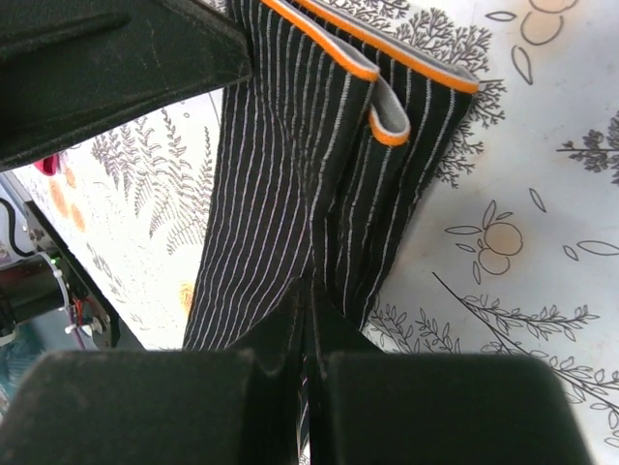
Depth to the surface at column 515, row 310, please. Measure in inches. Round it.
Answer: The camera is 4 inches from the surface at column 515, row 310.
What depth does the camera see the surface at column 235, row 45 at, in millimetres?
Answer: Looks like 105 millimetres.
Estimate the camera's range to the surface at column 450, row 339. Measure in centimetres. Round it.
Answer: Close to 13 centimetres.
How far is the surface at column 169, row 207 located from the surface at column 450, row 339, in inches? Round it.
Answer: My estimate is 7 inches.
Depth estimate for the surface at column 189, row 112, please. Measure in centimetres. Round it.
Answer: Maybe 18 centimetres.
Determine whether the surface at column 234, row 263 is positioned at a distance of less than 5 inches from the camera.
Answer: no
